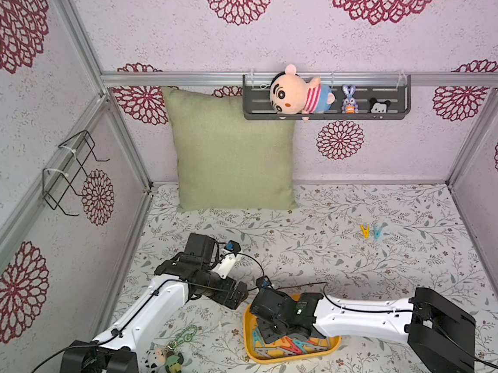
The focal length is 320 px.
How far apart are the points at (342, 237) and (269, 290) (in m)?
0.484
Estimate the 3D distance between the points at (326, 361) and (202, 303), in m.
0.379
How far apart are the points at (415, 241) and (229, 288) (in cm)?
65.1
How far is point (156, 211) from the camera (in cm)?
116.7
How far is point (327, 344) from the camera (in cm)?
84.8
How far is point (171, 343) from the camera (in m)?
0.852
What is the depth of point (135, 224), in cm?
117.9
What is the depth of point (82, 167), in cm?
83.4
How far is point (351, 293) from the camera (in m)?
0.963
